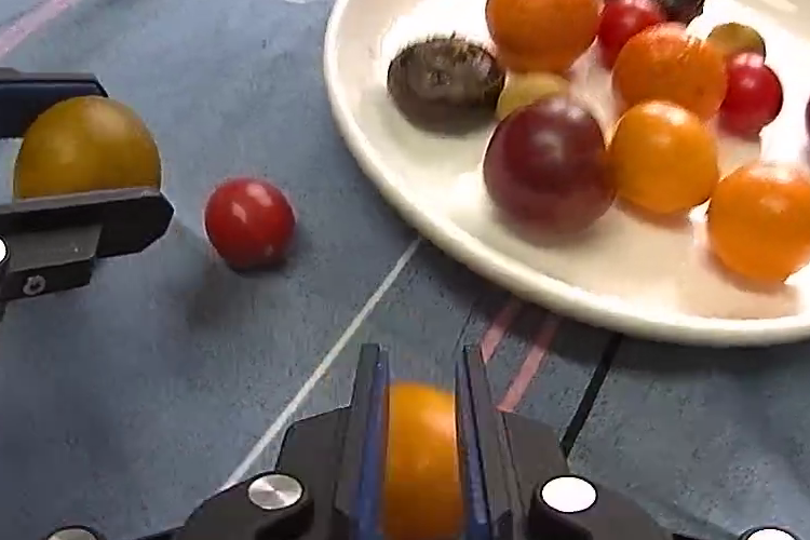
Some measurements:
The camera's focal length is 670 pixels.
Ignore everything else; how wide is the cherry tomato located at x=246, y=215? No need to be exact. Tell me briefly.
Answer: Maybe 3 centimetres.
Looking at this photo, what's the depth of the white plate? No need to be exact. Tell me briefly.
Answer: The depth is 20 centimetres.
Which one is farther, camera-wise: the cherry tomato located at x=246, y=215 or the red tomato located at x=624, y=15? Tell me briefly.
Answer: I'd go with the red tomato.
